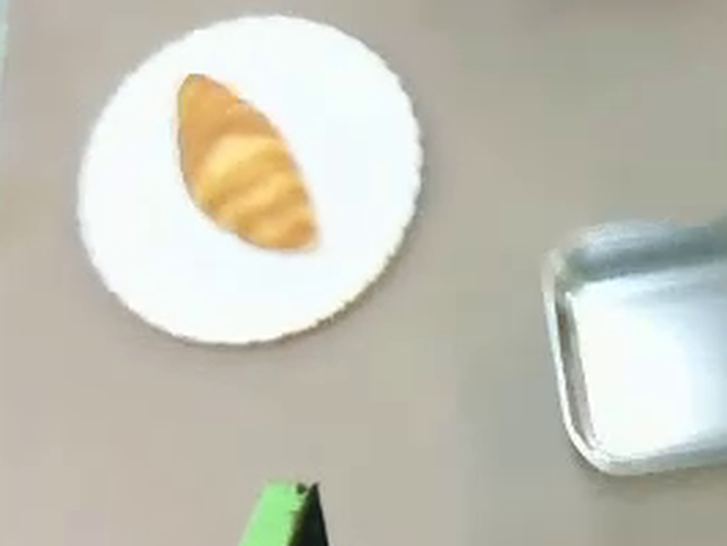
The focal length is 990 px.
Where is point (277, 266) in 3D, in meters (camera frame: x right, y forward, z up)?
(-0.053, 0.603, 0.004)

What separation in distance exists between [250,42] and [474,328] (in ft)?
0.815

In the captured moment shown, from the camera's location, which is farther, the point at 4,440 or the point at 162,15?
the point at 162,15

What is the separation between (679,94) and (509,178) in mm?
123

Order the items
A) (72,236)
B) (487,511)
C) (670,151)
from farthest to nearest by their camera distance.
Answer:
1. (72,236)
2. (670,151)
3. (487,511)

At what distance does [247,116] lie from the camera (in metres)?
0.602

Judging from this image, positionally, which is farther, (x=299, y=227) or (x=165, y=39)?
(x=165, y=39)

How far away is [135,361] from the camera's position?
0.611 m

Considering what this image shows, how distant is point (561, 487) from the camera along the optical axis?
1.761ft

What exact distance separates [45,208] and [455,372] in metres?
0.304

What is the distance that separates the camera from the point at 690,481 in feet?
1.715

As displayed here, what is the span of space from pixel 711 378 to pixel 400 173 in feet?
0.733

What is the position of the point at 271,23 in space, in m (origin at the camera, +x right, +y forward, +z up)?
(-0.065, 0.650, 0.167)

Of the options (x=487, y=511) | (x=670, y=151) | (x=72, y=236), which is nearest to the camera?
(x=487, y=511)

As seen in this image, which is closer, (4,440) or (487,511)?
(487,511)

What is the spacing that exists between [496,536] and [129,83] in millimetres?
381

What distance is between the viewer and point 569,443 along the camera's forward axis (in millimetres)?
543

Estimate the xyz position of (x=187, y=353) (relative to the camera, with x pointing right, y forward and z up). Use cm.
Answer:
(-11.0, 60.5, -5.0)

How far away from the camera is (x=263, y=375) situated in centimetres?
59.1

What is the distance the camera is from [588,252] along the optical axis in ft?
1.735

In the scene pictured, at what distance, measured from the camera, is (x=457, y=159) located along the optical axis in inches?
23.97

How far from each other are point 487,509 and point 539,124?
24.0cm

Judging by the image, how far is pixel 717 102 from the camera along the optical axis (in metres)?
0.587
